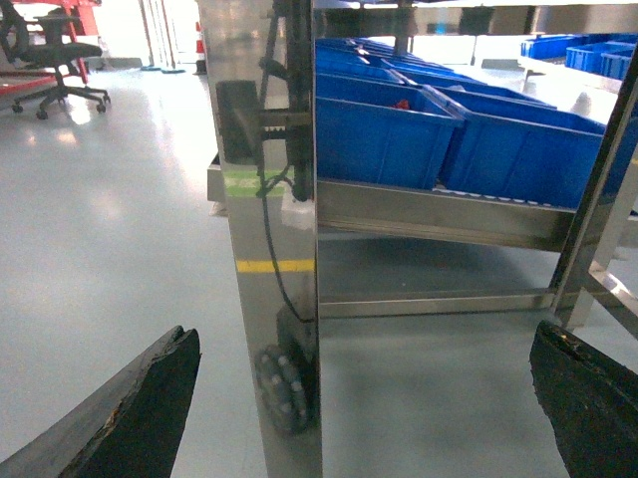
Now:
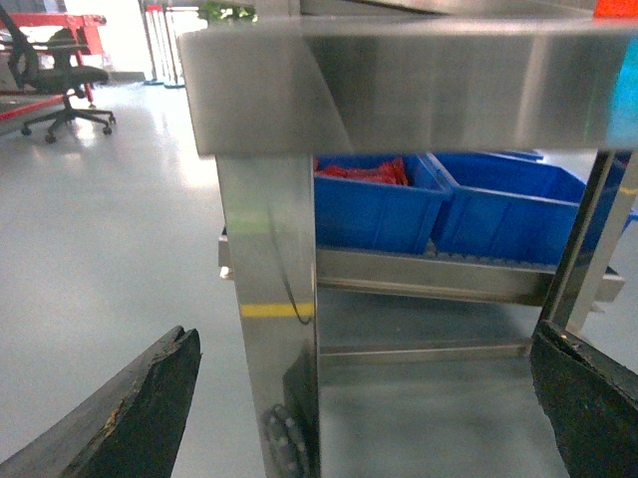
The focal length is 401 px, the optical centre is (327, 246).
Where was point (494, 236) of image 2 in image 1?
[509, 173]
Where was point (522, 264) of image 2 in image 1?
[540, 205]
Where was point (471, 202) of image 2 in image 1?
[484, 131]
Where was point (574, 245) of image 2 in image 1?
[599, 174]
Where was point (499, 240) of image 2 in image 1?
[515, 178]
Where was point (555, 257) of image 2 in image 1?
[574, 200]
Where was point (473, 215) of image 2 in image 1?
[486, 147]
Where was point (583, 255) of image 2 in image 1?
[611, 182]
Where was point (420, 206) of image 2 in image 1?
[429, 135]
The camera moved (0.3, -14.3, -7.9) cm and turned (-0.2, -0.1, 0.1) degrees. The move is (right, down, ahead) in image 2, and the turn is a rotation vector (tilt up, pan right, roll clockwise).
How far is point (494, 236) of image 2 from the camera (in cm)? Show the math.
Same point in image 1: (509, 173)
Lens distortion: small
Without the rotation = (509, 173) rotated by (0.2, 0.1, -0.1) degrees = (510, 171)
Disparity in y = 171 - 236 = -65 px
Pixels from centre = 171 - 246 = -75 px
Depth = (focal length · move down - pixels from centre · move ahead) / disparity = (401 · (-14.3) - (-75) · (-7.9)) / (-65) = (-5734.3 - 592.5) / (-65) = -6326.8 / (-65) = 97.3 cm
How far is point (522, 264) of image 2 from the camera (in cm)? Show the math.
Same point in image 1: (540, 205)
Lens distortion: small
Without the rotation = (540, 205) rotated by (0.2, 0.1, -0.1) degrees = (541, 203)
Disparity in y = 203 - 264 = -61 px
Pixels from centre = 203 - 246 = -43 px
Depth = (focal length · move down - pixels from centre · move ahead) / disparity = (401 · (-14.3) - (-43) · (-7.9)) / (-61) = (-5734.3 - 339.7) / (-61) = -6074 / (-61) = 99.6 cm
